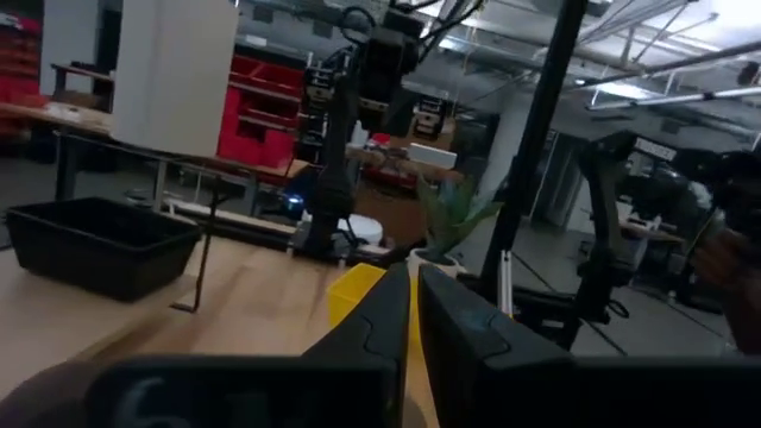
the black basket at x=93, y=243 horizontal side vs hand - left
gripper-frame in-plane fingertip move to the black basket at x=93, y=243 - left by 0.29 meters and down by 0.09 meters
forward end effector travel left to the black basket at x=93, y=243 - 0.24 meters
